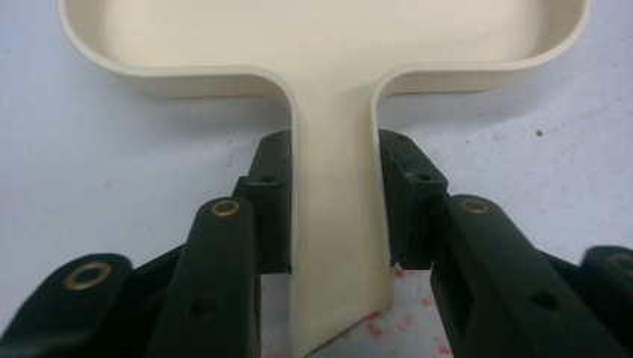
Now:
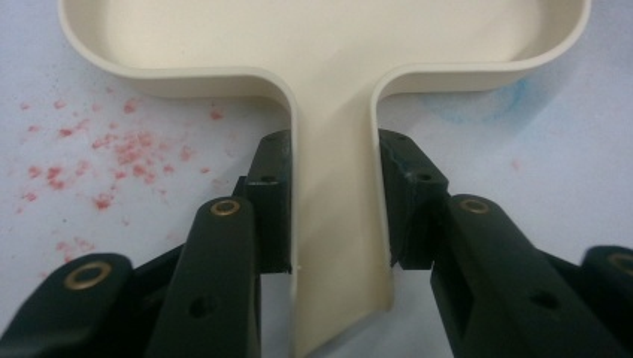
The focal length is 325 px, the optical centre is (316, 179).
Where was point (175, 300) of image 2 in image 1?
on the gripper
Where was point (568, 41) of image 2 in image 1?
moved
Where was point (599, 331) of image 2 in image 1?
on the gripper
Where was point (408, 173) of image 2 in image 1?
on the gripper
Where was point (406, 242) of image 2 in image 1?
on the gripper
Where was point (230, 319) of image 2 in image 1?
on the gripper
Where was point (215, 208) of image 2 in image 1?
on the gripper
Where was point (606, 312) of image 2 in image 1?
on the gripper
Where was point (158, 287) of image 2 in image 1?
on the gripper
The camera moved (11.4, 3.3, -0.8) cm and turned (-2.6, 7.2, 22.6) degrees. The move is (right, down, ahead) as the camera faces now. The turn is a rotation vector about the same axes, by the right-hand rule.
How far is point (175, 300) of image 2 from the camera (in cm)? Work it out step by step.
Match in image 1: it moves with the camera, so can't triangulate
Depth by eye ~ 4.7 cm
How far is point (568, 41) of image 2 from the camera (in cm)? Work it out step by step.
Match in image 1: it moved, so can't triangulate
Depth by eye ~ 9.7 cm
